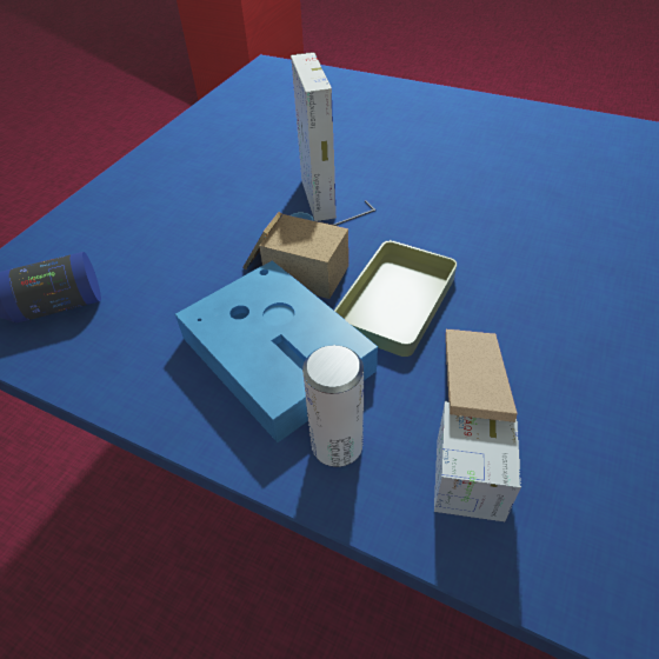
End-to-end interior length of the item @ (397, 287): 160mm
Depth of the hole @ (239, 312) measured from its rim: 14mm
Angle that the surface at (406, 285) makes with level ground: 0°
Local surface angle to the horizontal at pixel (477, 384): 25°
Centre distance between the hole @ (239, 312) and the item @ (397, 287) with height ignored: 198mm
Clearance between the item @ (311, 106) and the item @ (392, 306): 111mm
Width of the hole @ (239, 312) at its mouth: 23mm
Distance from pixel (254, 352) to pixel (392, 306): 197mm
